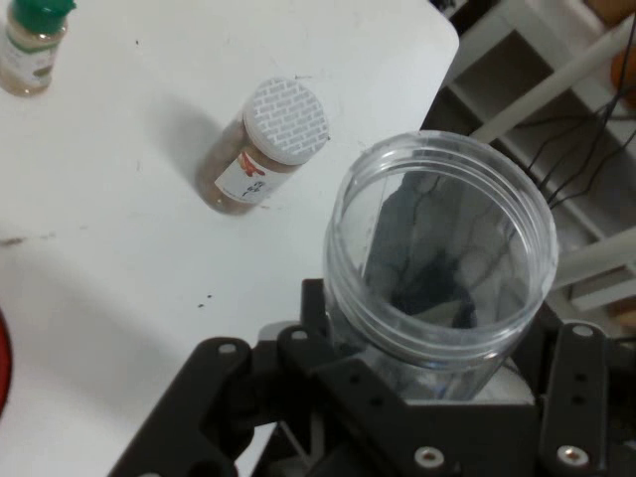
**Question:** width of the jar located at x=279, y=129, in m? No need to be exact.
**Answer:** 0.06

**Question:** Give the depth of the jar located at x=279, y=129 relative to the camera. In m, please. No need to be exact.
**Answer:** 0.43

